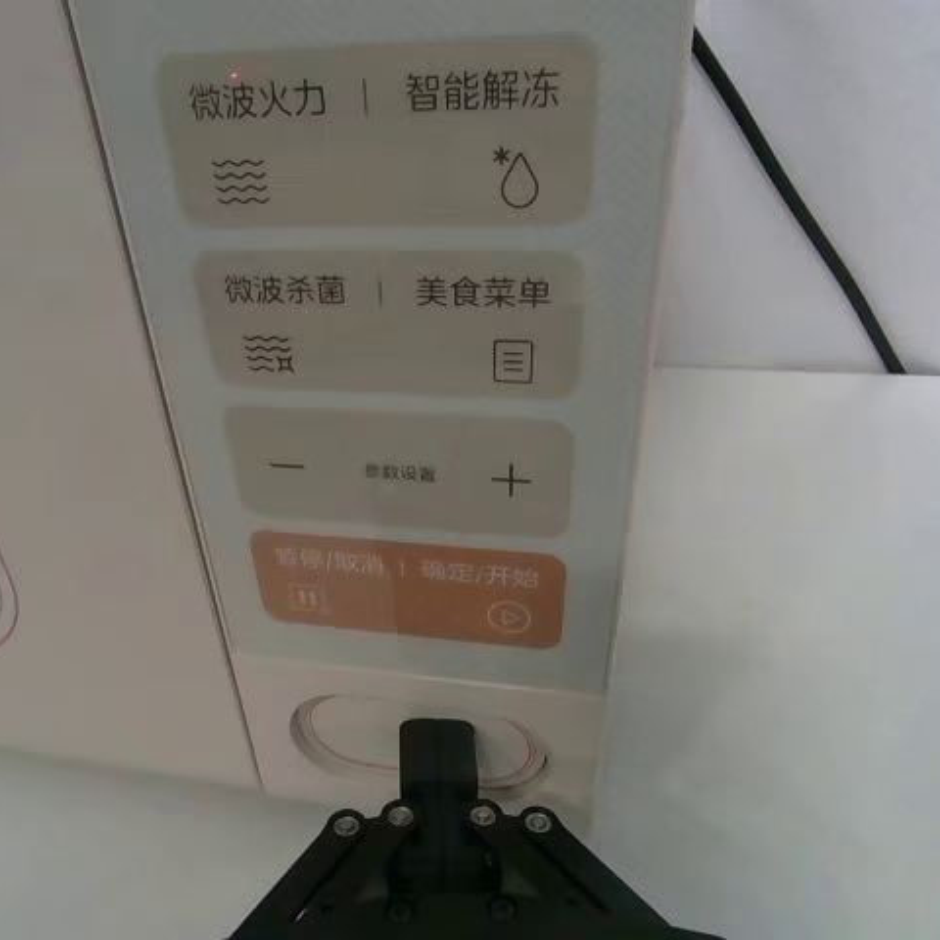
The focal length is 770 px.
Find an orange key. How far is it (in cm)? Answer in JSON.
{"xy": [408, 590], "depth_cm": 14.3}
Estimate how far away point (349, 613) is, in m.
0.149
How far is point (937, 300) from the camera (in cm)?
36.9
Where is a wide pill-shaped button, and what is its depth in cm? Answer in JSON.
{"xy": [341, 735], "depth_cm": 17.2}
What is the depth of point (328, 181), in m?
0.105
